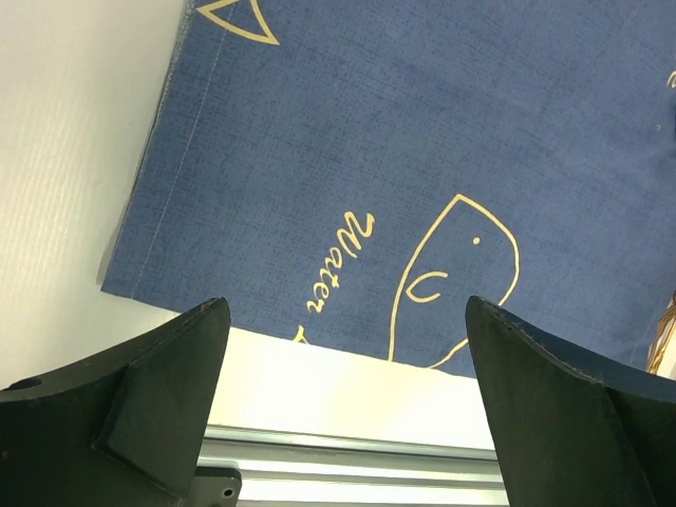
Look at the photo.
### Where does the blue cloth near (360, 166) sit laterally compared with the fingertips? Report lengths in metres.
0.010 meters right

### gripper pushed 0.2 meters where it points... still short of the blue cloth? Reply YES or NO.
NO

